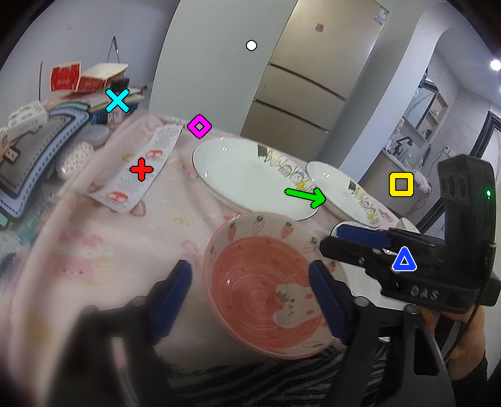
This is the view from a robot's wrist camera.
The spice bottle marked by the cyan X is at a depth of 9.8 inches.
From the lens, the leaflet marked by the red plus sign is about 9.4 inches away.
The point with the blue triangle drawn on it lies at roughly 3.9 inches from the camera.
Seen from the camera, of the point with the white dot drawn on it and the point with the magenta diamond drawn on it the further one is the point with the white dot drawn on it.
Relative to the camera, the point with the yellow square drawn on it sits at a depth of 52.5 inches.
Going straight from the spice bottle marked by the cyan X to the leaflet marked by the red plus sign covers 6.8 inches.
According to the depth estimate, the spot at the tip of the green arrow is 12.8 inches from the camera.
